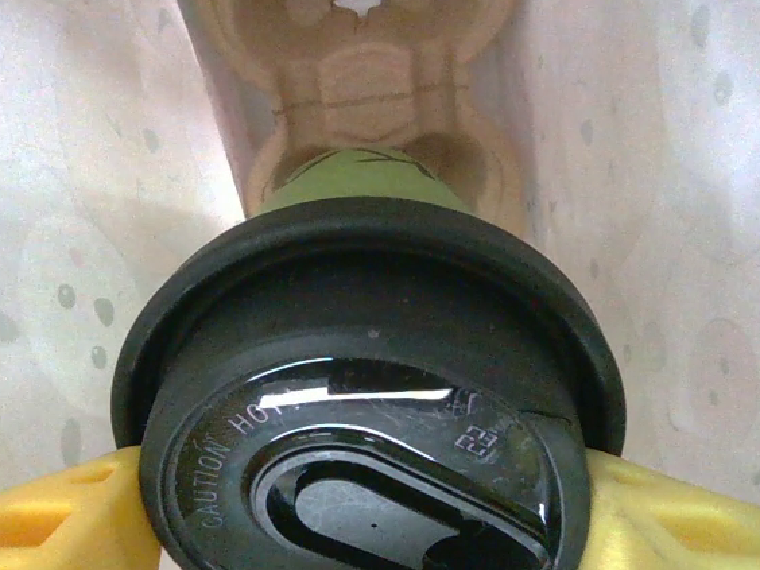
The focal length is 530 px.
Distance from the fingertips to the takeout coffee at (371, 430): 1.1 inches.
